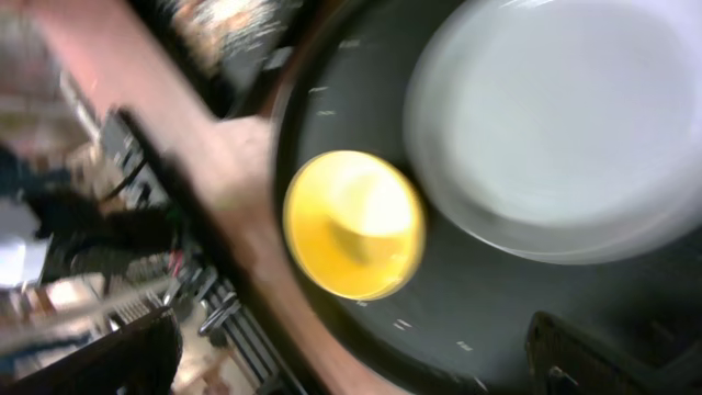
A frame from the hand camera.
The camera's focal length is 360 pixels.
the yellow bowl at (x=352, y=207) depth from viewpoint (meters) = 0.333
side shift to align with the yellow bowl (meters; positive means right) = 0.003
